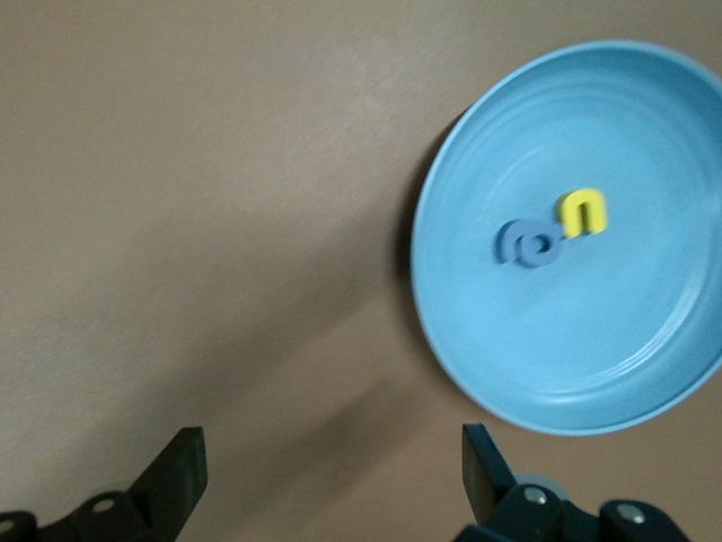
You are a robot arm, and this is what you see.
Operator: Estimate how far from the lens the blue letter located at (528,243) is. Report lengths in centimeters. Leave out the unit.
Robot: 23.0
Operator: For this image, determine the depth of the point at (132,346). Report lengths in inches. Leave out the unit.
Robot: 8.6
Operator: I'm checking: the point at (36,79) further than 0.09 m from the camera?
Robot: yes
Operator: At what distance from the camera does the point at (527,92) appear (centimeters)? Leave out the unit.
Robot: 21.4
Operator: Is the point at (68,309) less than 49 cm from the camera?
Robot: yes
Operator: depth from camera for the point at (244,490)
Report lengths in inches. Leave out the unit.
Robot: 9.3
